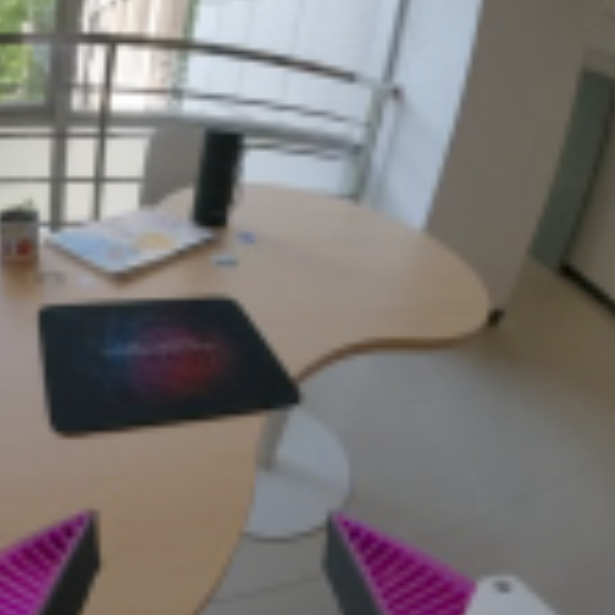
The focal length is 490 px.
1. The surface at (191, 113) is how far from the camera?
2.04 metres
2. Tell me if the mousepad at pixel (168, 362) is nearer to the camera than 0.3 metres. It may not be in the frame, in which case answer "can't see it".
No
